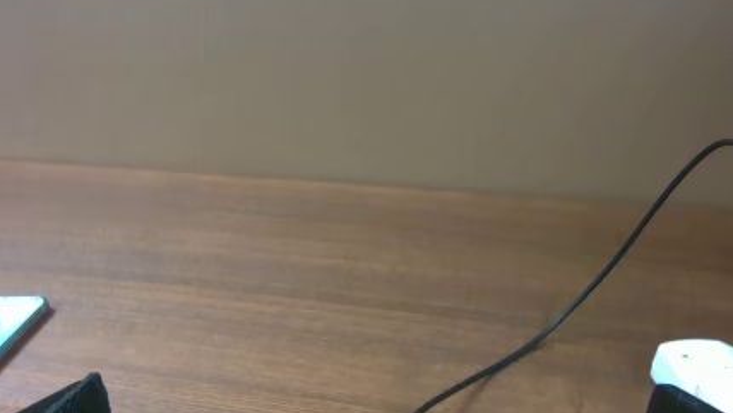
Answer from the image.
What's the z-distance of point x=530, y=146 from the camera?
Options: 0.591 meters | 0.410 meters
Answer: 0.591 meters
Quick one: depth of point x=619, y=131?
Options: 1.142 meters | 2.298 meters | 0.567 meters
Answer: 0.567 meters
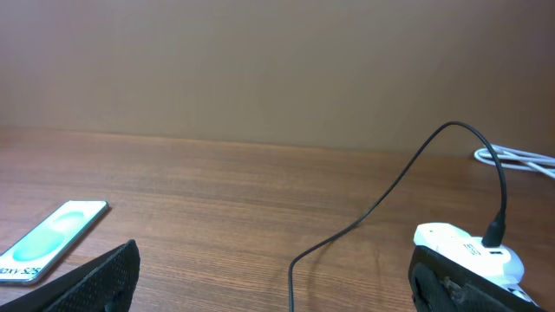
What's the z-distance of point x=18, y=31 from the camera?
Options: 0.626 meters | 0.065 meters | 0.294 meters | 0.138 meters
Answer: 0.626 meters
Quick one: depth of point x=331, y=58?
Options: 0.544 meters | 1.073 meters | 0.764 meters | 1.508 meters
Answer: 0.544 meters
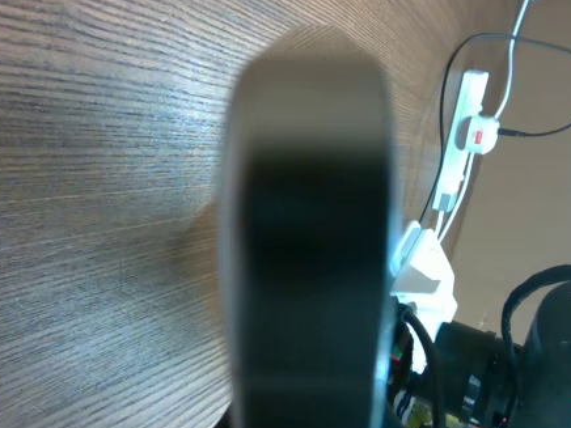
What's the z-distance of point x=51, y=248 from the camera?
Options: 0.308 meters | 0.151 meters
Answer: 0.151 meters
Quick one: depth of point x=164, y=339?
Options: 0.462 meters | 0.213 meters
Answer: 0.213 meters
